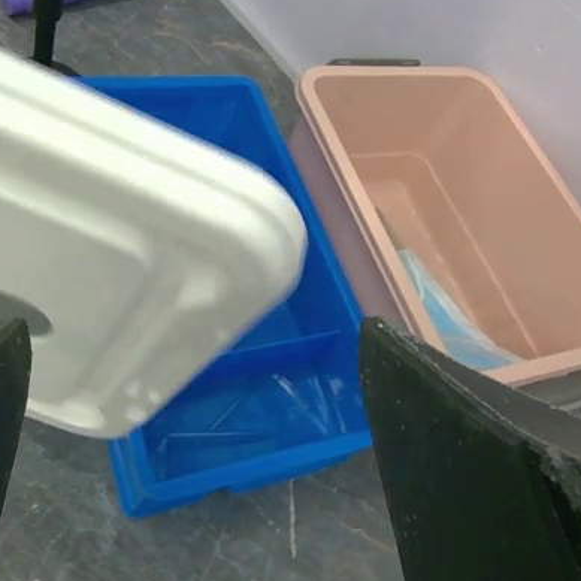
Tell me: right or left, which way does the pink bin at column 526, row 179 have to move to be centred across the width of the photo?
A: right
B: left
B
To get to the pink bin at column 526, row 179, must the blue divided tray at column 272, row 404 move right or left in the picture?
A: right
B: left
A
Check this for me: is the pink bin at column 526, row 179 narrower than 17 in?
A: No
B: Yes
B
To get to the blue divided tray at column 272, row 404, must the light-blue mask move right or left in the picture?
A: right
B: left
B
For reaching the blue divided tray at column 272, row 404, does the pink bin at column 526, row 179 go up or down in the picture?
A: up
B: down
B
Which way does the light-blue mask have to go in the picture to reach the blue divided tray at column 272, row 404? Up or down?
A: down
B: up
A
